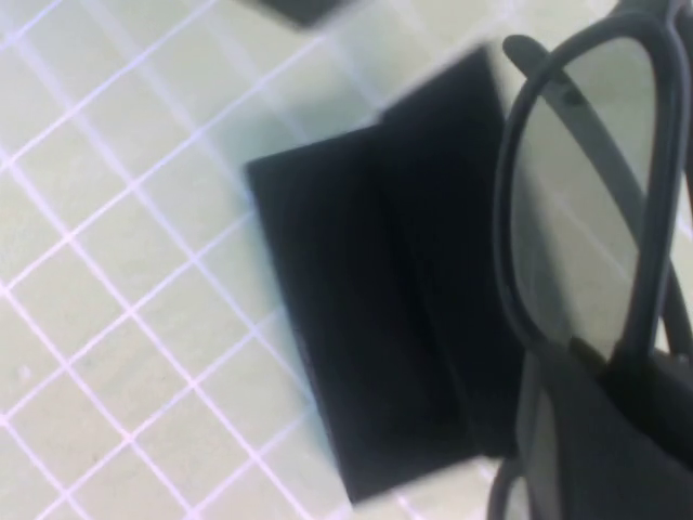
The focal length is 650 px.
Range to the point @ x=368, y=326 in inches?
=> That's 12.7 inches.
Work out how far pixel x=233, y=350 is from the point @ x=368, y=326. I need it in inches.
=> 2.7 inches
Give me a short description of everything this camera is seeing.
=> Black, flat-looking rectangular shapes lie on a pale greenish surface crossed by light grid lines, with part of another dark shape at the top edge. On the right, dark looped gripper fingers reach into view. The picture is rather blurry.
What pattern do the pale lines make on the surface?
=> A criss-cross grid
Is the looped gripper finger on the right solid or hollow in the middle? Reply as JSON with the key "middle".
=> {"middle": "hollow"}
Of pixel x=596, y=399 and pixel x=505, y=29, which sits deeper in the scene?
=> Probably pixel x=505, y=29.
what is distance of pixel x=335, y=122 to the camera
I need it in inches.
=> That's 13.2 inches.
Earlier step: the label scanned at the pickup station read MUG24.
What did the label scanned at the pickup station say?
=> MUG24
